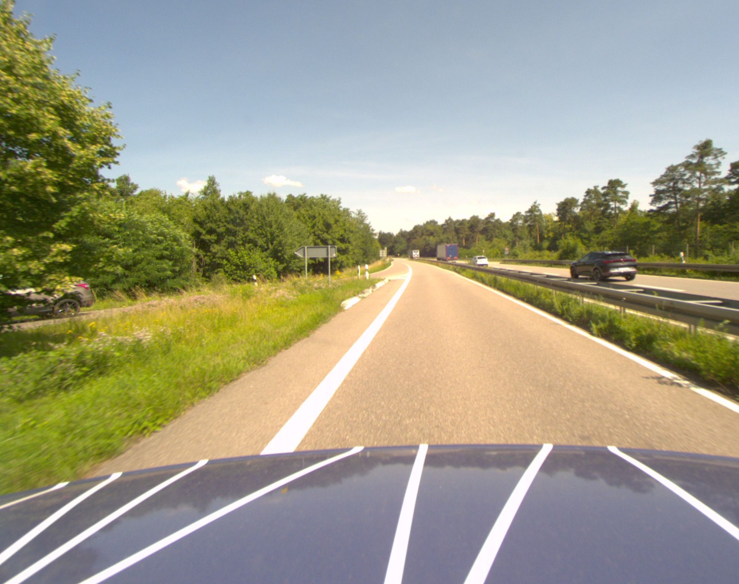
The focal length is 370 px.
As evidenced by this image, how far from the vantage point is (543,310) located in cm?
966

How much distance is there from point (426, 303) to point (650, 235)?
67.8m

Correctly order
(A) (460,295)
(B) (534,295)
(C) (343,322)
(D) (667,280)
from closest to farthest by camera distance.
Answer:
(C) (343,322)
(B) (534,295)
(A) (460,295)
(D) (667,280)

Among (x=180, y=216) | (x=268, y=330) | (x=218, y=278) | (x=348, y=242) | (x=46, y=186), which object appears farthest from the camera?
(x=348, y=242)

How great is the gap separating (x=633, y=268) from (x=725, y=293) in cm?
331

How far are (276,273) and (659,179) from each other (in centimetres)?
6690

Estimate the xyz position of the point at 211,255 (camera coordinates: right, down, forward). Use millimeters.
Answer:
(-13259, -3331, 34225)

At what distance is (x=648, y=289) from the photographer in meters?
13.2

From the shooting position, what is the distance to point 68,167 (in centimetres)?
640

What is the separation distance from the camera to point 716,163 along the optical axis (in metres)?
50.1

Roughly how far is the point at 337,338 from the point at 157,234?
2321 cm

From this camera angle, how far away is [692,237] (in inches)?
2130

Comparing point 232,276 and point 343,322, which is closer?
point 343,322

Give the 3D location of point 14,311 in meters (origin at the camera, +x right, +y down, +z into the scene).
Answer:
(-5.89, 0.28, 7.28)

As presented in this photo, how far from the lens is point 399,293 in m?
17.2

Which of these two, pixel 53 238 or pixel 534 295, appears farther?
pixel 534 295

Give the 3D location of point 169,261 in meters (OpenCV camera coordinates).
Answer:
(-13.94, -2.32, 28.69)

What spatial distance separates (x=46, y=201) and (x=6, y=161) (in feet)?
4.28

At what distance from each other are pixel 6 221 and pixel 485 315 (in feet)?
31.2

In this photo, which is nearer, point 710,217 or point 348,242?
point 348,242

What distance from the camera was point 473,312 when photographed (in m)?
10.5

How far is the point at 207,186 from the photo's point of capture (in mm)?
83241

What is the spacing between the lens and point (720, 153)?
49.3 m
